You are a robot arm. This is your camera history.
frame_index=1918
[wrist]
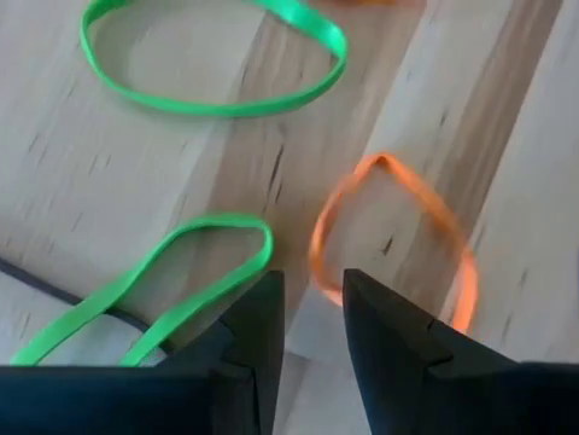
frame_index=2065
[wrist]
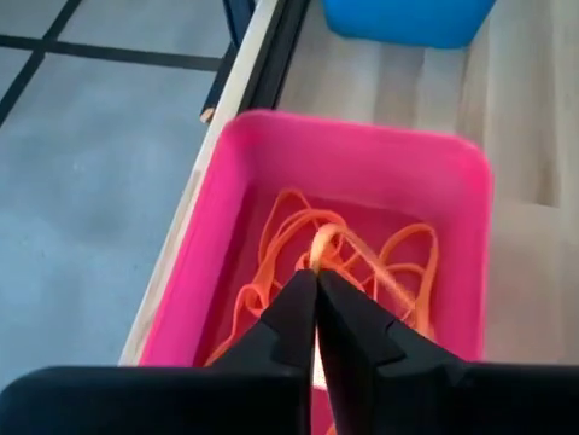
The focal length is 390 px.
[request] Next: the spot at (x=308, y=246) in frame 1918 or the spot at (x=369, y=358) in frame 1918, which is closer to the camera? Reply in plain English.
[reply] The spot at (x=369, y=358) in frame 1918, I think.
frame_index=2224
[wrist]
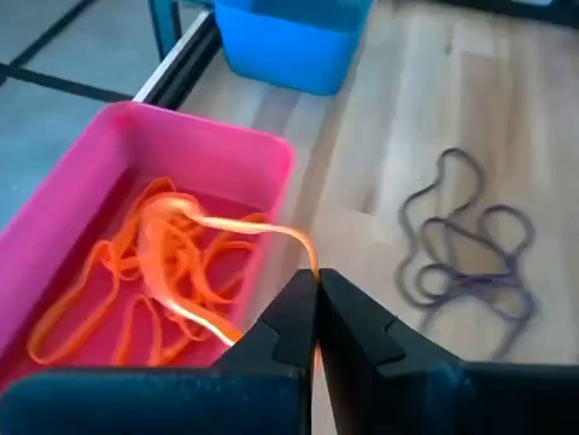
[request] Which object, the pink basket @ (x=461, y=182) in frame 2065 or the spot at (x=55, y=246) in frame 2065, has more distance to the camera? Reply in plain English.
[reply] The more distant is the spot at (x=55, y=246) in frame 2065.
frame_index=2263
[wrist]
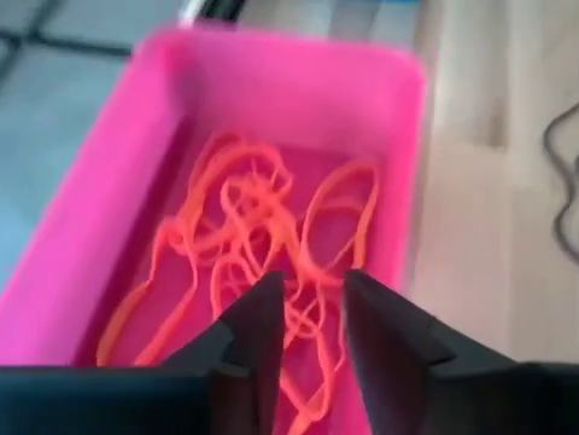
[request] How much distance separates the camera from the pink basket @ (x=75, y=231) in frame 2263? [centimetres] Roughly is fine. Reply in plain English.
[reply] The camera is 15 cm from the pink basket @ (x=75, y=231) in frame 2263.
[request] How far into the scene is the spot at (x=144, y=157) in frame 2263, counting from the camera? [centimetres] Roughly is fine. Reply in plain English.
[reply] Its depth is about 19 cm.
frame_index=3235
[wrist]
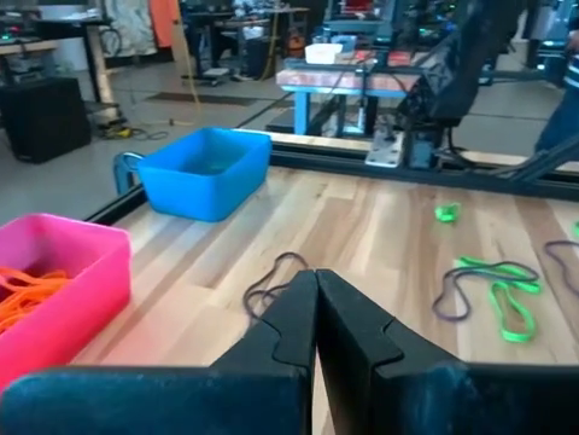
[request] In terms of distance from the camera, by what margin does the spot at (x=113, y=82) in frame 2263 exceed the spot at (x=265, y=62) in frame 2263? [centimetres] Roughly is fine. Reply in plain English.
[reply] Around 127 cm, I think.
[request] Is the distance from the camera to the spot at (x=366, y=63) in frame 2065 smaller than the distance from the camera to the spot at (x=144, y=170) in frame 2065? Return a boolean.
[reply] True
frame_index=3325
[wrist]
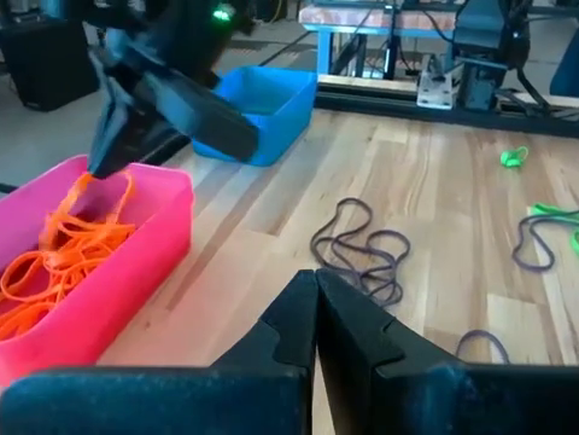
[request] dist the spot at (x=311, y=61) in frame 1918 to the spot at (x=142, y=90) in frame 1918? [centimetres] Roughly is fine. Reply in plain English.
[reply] Just about 5 cm.
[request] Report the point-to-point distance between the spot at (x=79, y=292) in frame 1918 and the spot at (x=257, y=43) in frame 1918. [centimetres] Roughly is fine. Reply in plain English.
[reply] My estimate is 9 cm.
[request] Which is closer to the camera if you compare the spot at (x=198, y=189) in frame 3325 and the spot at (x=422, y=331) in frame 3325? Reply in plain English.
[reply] The nearer one is the spot at (x=422, y=331) in frame 3325.
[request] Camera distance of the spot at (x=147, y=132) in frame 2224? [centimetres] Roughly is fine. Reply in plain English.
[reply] I'd estimate 26 cm.
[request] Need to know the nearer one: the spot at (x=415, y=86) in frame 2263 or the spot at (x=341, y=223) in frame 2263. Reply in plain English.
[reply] Should be the spot at (x=415, y=86) in frame 2263.
